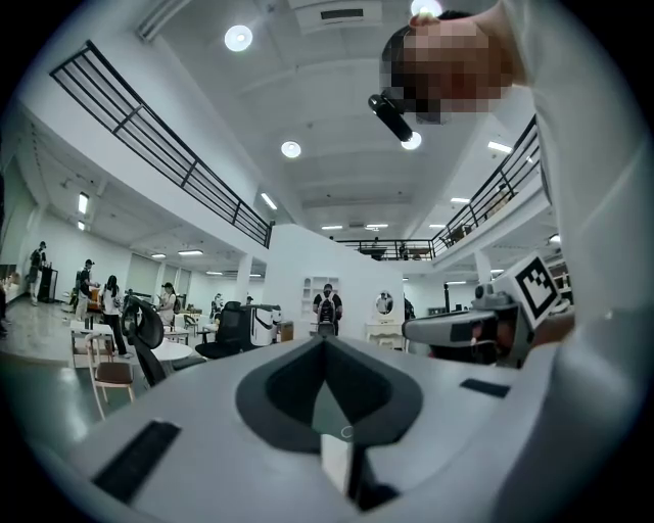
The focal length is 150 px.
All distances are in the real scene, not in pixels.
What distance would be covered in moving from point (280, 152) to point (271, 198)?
94.90 inches

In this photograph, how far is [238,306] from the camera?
222.4 cm

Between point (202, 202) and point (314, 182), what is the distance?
174.34 inches

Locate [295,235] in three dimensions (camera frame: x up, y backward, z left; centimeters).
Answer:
(79.0, -469.2, 92.6)

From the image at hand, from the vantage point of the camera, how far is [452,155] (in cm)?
344.7

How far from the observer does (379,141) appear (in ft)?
12.887

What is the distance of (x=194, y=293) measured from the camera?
597.7 centimetres

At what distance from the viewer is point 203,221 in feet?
8.064

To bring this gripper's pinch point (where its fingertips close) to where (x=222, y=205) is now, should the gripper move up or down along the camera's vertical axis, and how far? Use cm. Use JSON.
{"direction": "up", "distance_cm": 137.3}

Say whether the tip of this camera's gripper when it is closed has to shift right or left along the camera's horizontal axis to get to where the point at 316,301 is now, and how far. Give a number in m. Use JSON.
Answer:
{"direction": "left", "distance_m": 0.185}

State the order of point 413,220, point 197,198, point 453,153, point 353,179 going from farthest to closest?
point 413,220, point 353,179, point 453,153, point 197,198

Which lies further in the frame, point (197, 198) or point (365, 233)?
point (365, 233)

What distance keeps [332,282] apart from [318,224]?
566.4 cm

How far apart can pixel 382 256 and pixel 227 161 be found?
237.83 inches

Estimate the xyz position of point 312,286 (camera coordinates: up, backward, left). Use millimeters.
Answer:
(-669, -3947, 350)

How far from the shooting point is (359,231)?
355.64 inches

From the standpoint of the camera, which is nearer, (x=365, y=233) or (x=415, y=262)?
(x=415, y=262)

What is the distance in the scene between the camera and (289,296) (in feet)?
13.278

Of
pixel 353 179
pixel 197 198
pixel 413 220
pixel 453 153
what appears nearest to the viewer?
pixel 197 198

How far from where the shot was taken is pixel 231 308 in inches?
86.53

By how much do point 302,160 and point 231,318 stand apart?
5221 millimetres

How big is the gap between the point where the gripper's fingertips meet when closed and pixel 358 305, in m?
3.836

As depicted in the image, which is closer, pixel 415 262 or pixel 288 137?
pixel 288 137

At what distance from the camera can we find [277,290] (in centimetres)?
419.7

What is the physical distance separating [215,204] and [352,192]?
5.302 metres

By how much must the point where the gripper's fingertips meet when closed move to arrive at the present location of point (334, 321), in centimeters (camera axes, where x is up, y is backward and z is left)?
(-104.8, -257.6, -15.5)

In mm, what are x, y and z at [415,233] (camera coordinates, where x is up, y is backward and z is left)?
(1601, -8163, -5220)
